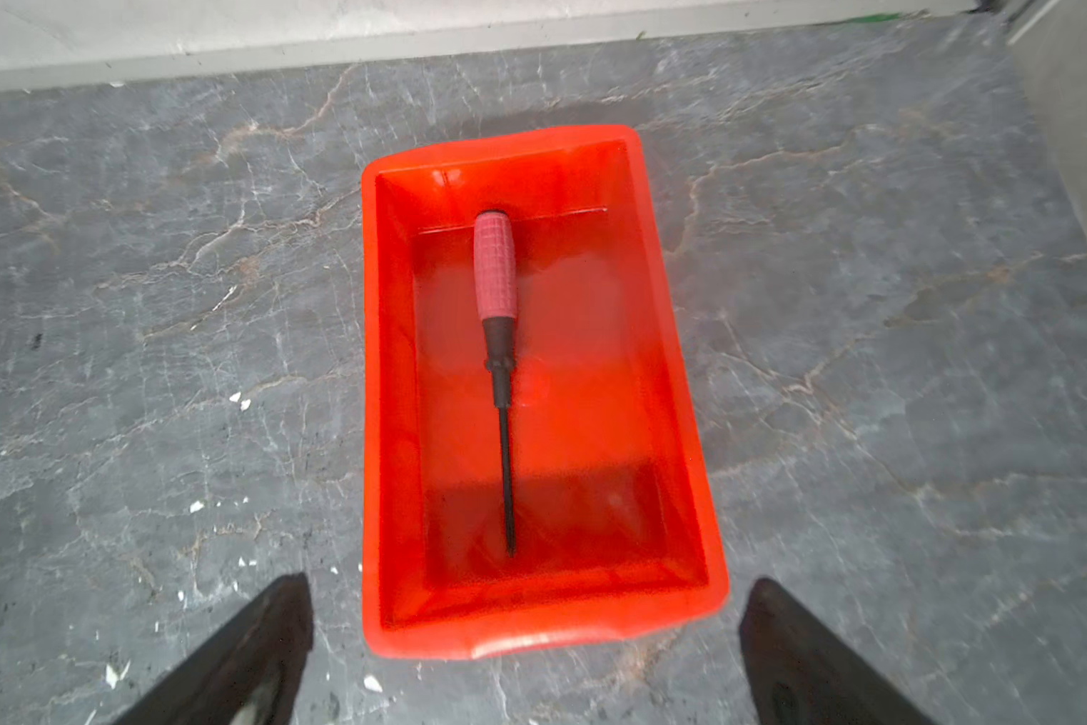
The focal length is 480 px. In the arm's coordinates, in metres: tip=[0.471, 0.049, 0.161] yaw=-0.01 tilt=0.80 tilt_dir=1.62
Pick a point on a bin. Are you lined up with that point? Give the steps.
Bin: pixel (382, 370)
Spot straight below the gripper: (543, 537)
Gap right in the picture ≈ -0.066 m
Gap up in the picture ≈ 0.064 m
Picture right, in the arm's axes = (cos(yaw), sin(yaw)) = (cos(-0.01), sin(-0.01)) = (1.000, -0.010)
Picture up, in the arm's axes = (-sin(yaw), cos(yaw)) = (0.010, 1.000)
Move = gap right × picture right + gap up × picture up = -0.066 × (1.000, -0.010) + 0.064 × (0.010, 1.000) = (-0.065, 0.065) m
Goal = tip + move = (0.471, 0.049) + (-0.065, 0.065) = (0.406, 0.114) m
Length of the move = √((-0.065)² + 0.065²) = 0.092 m
Lined up (within 0.02 m)? 0.092 ≥ 0.02, so no
